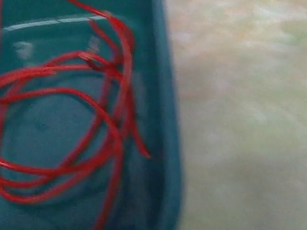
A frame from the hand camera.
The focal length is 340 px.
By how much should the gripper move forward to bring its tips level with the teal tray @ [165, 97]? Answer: Approximately 5.3 centimeters
